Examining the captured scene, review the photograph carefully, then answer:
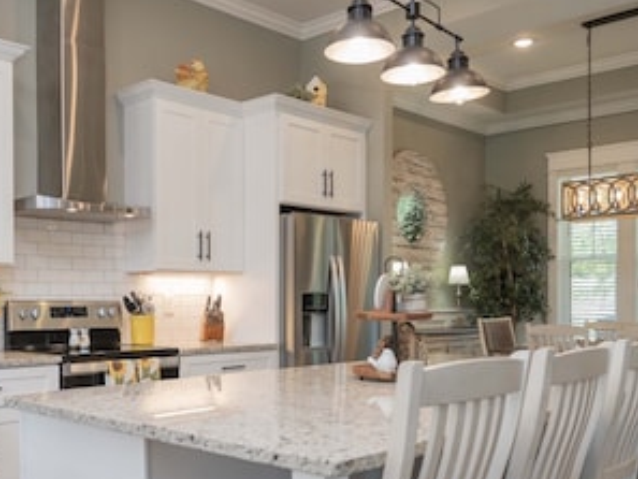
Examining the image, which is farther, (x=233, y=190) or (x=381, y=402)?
(x=233, y=190)

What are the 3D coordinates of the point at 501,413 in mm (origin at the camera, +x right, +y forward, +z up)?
(372, 1521, -359)

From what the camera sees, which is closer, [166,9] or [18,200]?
[18,200]

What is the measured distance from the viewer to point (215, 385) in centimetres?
235

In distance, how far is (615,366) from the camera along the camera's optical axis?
2.08 m

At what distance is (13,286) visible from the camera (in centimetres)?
405

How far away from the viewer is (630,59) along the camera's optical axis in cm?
691

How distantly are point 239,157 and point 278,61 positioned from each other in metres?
1.12

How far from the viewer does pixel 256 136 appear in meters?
4.95

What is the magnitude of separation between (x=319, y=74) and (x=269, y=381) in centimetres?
374

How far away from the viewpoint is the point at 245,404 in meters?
1.90

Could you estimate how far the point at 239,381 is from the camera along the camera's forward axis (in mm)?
2463

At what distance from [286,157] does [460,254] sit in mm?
3450

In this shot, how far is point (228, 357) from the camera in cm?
441

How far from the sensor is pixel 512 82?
769cm

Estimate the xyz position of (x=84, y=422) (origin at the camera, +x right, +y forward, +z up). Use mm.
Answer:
(-549, 1681, -428)

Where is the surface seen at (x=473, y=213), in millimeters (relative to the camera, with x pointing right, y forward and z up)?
(1611, 7992, 250)

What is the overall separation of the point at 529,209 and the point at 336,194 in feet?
10.1

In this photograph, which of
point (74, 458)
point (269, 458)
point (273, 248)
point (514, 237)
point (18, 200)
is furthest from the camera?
point (514, 237)

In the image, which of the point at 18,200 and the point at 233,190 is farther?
the point at 233,190

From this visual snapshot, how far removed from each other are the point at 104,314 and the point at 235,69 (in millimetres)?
2048

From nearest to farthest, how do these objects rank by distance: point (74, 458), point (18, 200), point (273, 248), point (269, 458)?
1. point (269, 458)
2. point (74, 458)
3. point (18, 200)
4. point (273, 248)

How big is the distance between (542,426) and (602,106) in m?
6.24
